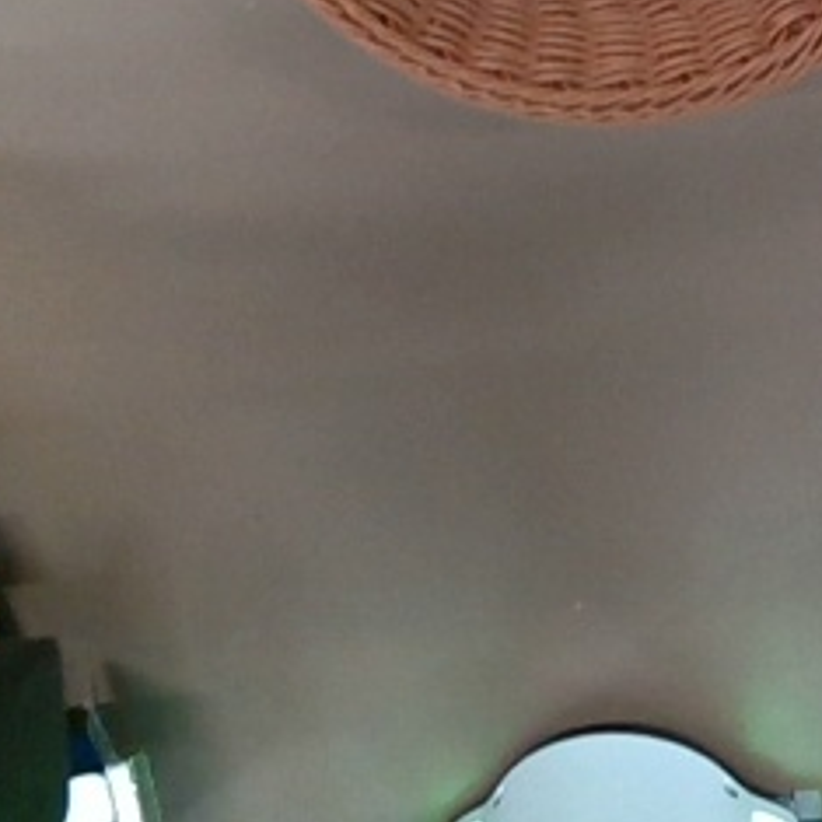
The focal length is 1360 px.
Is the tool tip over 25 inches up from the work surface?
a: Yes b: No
b
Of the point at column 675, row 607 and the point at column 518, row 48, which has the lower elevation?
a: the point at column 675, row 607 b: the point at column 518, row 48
a
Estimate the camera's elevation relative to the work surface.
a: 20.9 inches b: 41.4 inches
a
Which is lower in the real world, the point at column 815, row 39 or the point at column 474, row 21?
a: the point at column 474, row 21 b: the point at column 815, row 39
a
